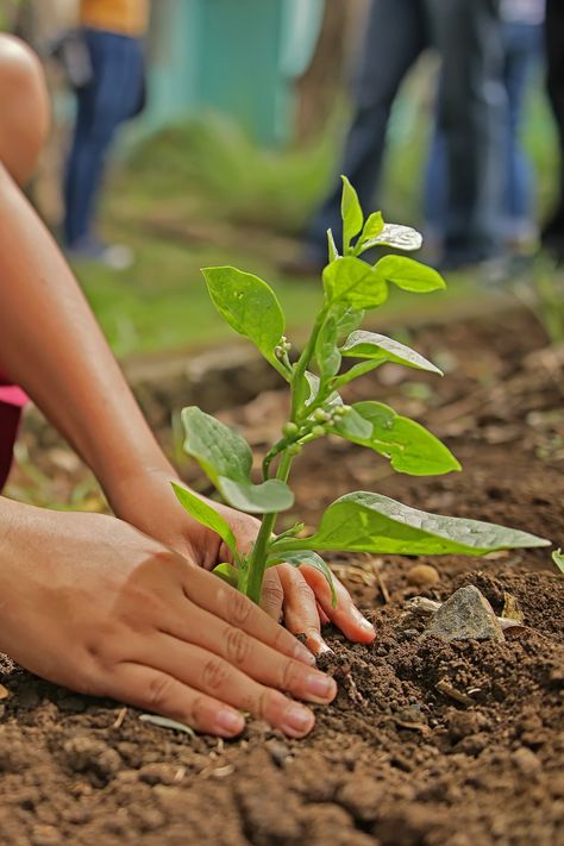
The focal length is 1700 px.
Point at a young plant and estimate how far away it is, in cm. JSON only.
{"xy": [331, 417], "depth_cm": 81.3}
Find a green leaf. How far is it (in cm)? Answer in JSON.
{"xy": [403, 530], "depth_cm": 80.9}
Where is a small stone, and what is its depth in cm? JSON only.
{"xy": [465, 618], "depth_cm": 87.6}
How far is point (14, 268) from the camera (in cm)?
94.6
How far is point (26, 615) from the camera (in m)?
0.82
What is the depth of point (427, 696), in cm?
85.2
